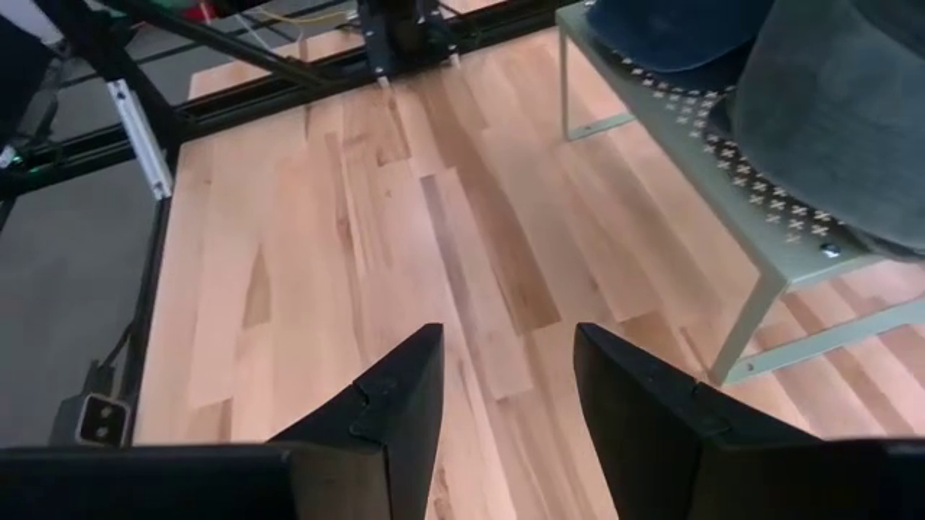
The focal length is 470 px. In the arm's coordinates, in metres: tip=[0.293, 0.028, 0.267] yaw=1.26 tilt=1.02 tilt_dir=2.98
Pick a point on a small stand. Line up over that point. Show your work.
Small stand: at (723, 174)
Spot straight below the gripper: (576, 518)
Gap right in the image ~ 0.117 m
Gap up in the image ~ 0.166 m
Image right, in the arm's axes = (cos(yaw), sin(yaw)) = (cos(1.26), sin(1.26)) = (0.306, 0.952)
Image up, in the arm's axes = (-sin(yaw), cos(yaw)) = (-0.952, 0.306)
Move = gap right * image right + gap up * image up = 0.117 * (0.306, 0.952) + 0.166 * (-0.952, 0.306) = (-0.122, 0.162) m
Target = tip + move = (0.293, 0.028) + (-0.122, 0.162) = (0.171, 0.190) m
Length of the move = sqrt((-0.122)**2 + 0.162**2) = 0.203 m
Already lined up (within 0.02 m)? 0.203 >= 0.02, so no
